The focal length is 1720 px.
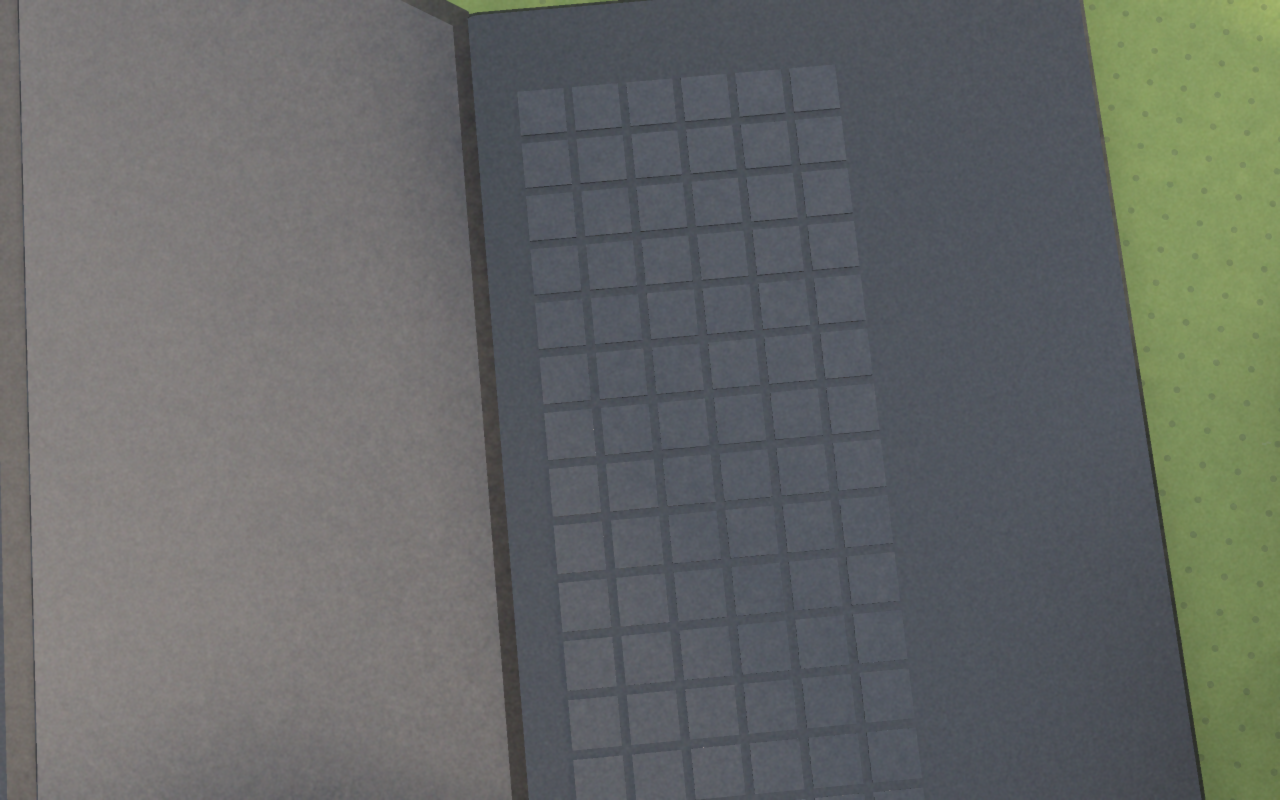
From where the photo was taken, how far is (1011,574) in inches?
22.25

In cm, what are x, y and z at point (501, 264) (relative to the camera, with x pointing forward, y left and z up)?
(58.5, 4.7, 4.6)

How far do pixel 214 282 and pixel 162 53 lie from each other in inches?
2.52

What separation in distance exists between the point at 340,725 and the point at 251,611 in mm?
45

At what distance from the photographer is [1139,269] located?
0.598 metres

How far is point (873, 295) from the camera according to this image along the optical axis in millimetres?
583

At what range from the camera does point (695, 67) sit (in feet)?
1.966

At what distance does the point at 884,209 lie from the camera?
58.9 cm

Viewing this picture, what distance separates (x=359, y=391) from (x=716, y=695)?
15.2 centimetres

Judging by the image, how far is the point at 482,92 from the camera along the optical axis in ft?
1.958

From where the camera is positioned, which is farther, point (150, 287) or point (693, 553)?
point (693, 553)

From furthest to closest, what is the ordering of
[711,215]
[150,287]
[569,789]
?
[711,215], [569,789], [150,287]

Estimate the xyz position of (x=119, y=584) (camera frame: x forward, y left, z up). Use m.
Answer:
(0.423, 0.128, -0.045)

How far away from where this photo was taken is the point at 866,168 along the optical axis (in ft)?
1.943

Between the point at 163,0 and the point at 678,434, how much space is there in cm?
21.3

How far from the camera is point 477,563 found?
21.61 inches

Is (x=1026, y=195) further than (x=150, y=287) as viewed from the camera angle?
Yes
